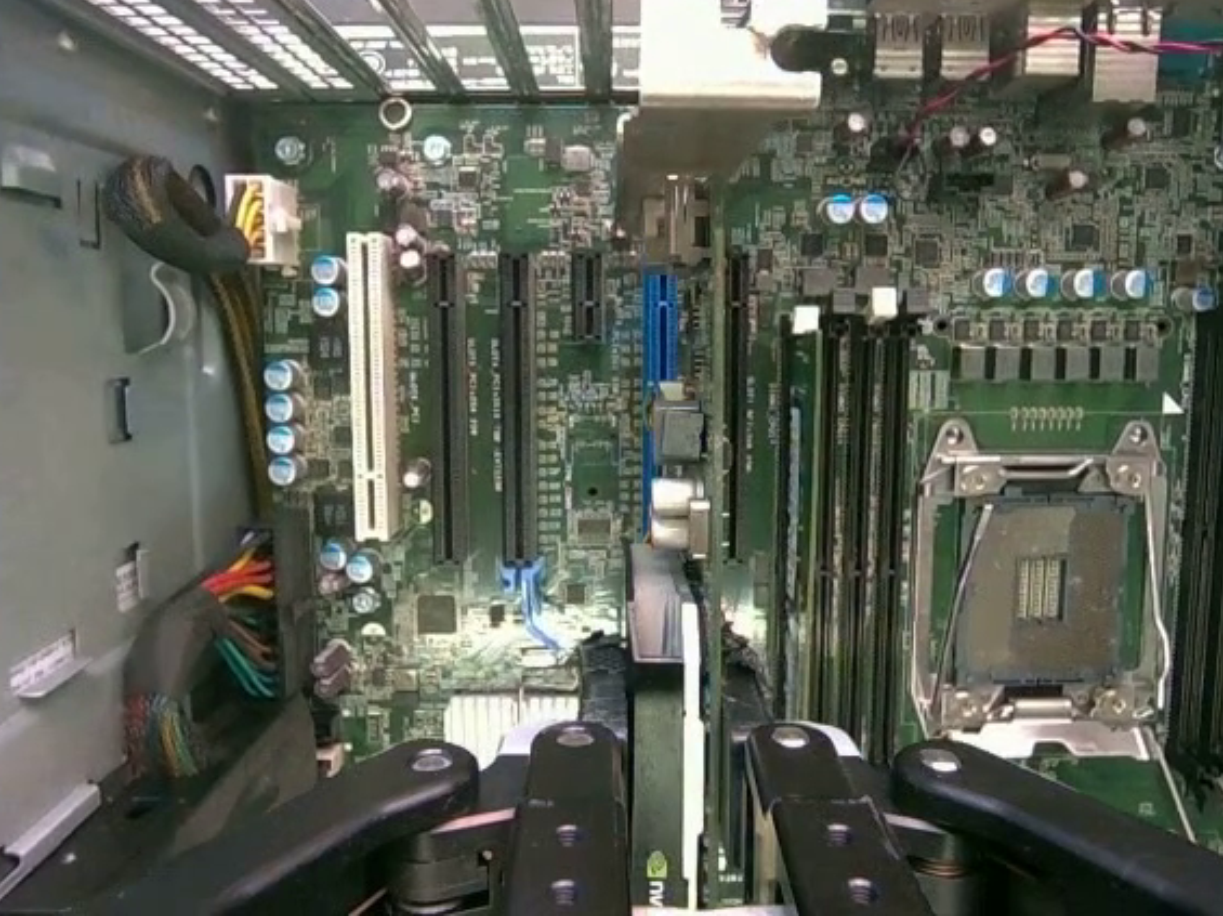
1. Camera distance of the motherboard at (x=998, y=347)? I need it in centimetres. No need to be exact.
Around 24cm.
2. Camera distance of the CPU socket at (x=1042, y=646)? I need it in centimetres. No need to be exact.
Around 26cm.
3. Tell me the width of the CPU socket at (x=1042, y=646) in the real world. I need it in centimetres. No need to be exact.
Something like 7cm.
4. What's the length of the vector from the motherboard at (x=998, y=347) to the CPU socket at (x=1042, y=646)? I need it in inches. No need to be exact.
It's about 4in.
